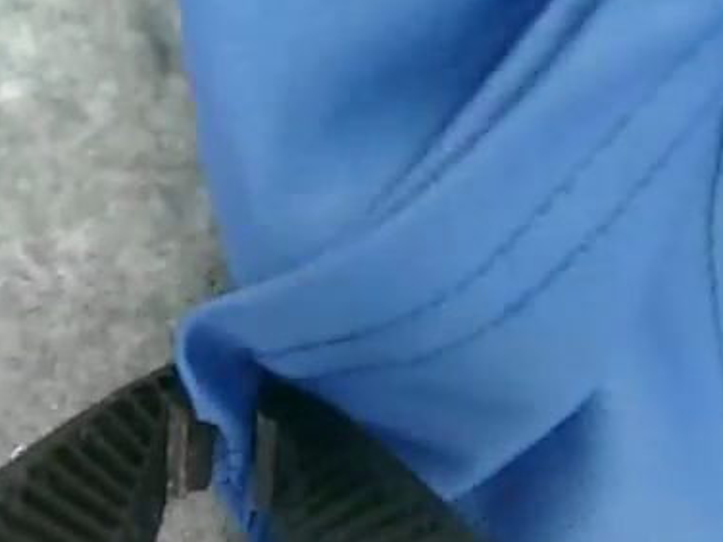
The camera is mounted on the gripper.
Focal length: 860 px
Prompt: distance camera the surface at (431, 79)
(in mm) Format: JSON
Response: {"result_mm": 115}

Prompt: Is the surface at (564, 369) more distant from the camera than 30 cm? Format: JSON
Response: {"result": false}

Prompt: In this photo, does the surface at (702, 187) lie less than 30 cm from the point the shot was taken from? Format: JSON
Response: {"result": true}

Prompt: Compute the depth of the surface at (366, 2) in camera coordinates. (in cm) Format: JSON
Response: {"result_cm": 10.7}

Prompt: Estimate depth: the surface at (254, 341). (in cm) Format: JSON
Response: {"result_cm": 11.6}

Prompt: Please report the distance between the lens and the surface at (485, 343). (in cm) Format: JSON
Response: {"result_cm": 12.3}

